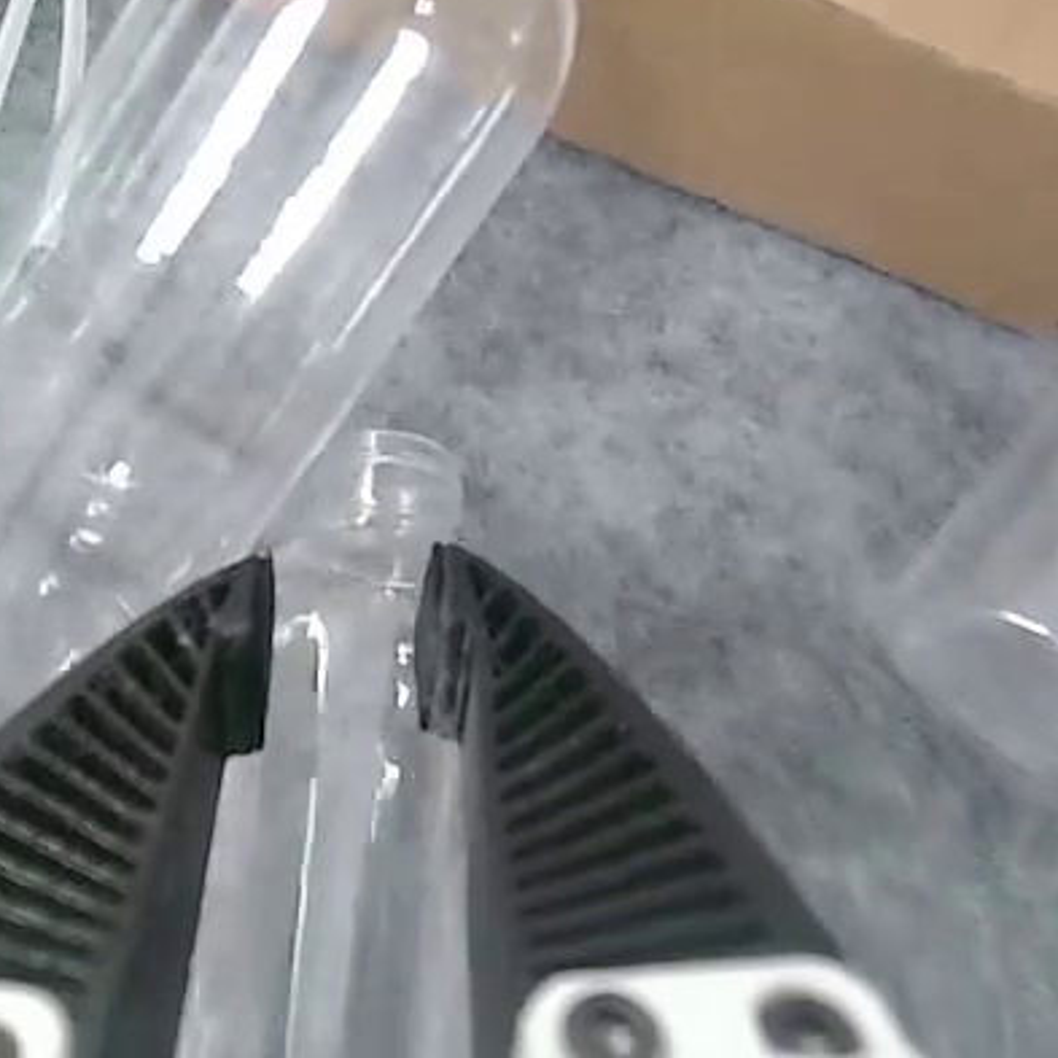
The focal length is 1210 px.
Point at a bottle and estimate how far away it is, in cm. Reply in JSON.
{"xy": [321, 87], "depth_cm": 14.4}
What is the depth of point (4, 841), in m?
0.091
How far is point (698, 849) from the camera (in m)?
0.090
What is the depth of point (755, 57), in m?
0.147
